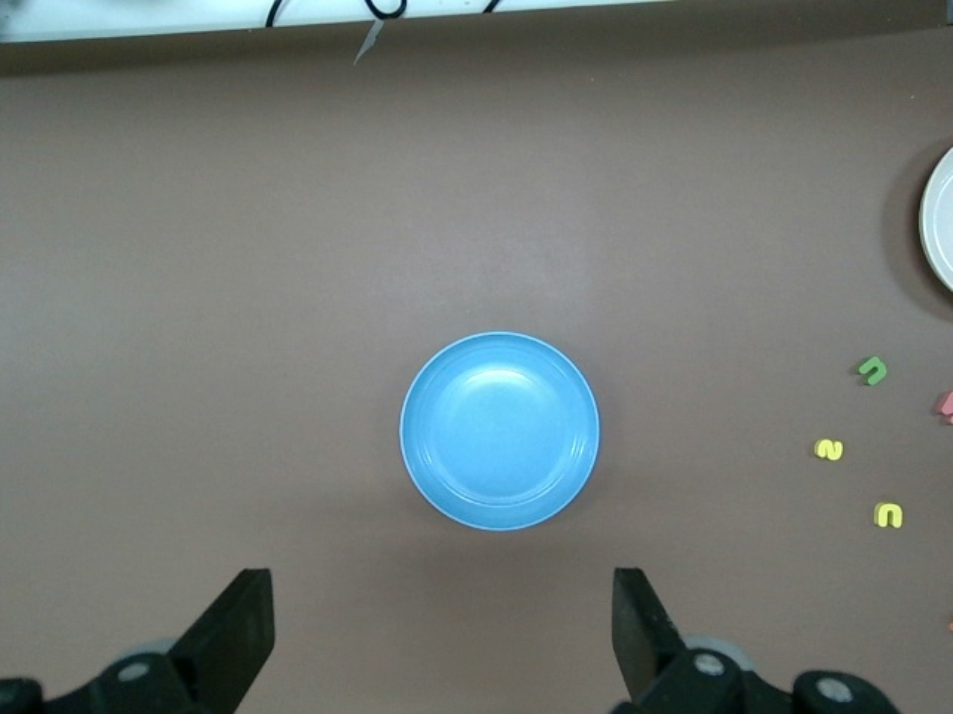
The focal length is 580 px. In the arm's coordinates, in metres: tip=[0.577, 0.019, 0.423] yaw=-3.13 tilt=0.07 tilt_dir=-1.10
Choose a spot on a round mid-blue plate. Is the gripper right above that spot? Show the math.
Round mid-blue plate: at (501, 415)
Where the gripper would land: (484, 412)
Error right in the image ≈ 0.017 m
Error up in the image ≈ -0.004 m
Image right, in the arm's axes = (cos(yaw), sin(yaw)) = (cos(-3.13), sin(-3.13)) = (-1.000, -0.012)
Image up, in the arm's axes = (-sin(yaw), cos(yaw)) = (0.012, -1.000)
Move = error right × image right + error up × image up = 0.017 × (-1.000, -0.012) + (-0.004) × (0.012, -1.000) = (-0.017, 0.004) m
Target = tip + move = (0.577, 0.019) + (-0.017, 0.004) = (0.560, 0.023) m
Distance to move = √((-0.017)² + 0.004²) = 0.017 m
Lined up (within 0.02 m)? 0.017 < 0.02, so yes
